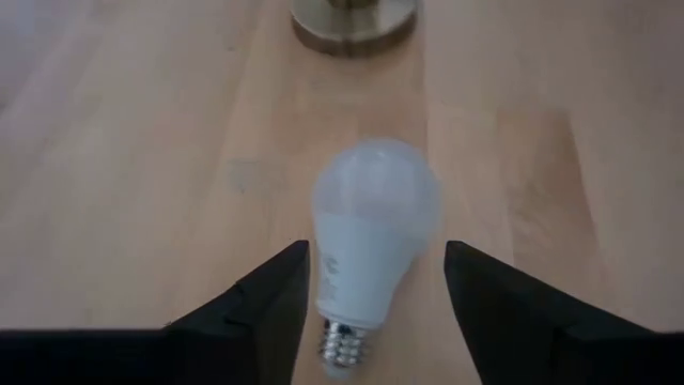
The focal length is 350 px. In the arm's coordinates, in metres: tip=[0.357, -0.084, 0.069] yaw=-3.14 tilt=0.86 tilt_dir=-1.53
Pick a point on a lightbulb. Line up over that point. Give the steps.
Lightbulb: pixel (368, 231)
Going straight down, the gripper lands at: (373, 290)
Error right in the image ≈ -0.002 m
Error up in the image ≈ 0.023 m
Image right, in the arm's axes = (cos(yaw), sin(yaw)) = (cos(-3.14), sin(-3.14)) = (-1.000, -0.002)
Image up, in the arm's axes = (-sin(yaw), cos(yaw)) = (0.002, -1.000)
Move = error right × image right + error up × image up = -0.002 × (-1.000, -0.002) + 0.023 × (0.002, -1.000) = (0.002, -0.023) m
Target = tip + move = (0.357, -0.084) + (0.002, -0.023) = (0.359, -0.107) m
Length of the move = √(0.002² + (-0.023)²) = 0.023 m
Already lined up (within 0.02 m)? 0.023 ≥ 0.02, so no
